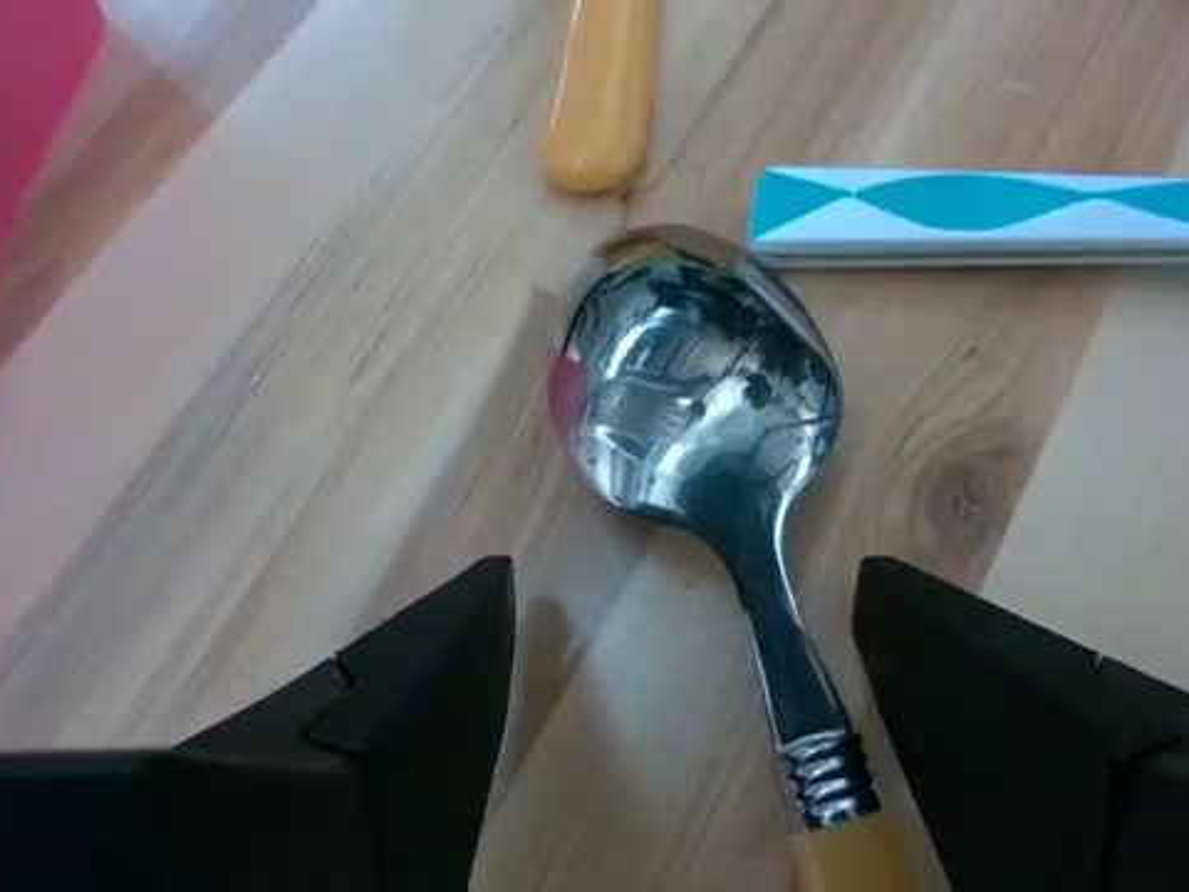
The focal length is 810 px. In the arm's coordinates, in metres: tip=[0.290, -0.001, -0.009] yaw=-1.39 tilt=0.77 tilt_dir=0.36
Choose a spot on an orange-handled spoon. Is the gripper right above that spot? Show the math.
Orange-handled spoon: pixel (598, 125)
Where the gripper would land: (690, 597)
Offset right in the picture ~ -0.013 m
Offset up in the picture ~ 0.082 m
Picture right, in the arm's axes = (cos(yaw), sin(yaw)) = (cos(-1.39), sin(-1.39)) = (0.180, -0.984)
Picture up, in the arm's axes = (-sin(yaw), cos(yaw)) = (0.984, 0.180)
Move = offset right * picture right + offset up * picture up = -0.013 * (0.180, -0.984) + 0.082 * (0.984, 0.180) = (0.078, 0.028) m
New position = tip + move = (0.290, -0.001) + (0.078, 0.028) = (0.368, 0.027) m
Length of the move = sqrt(0.078**2 + 0.028**2) = 0.083 m
Lined up (within 0.02 m)? 0.083 >= 0.02, so no
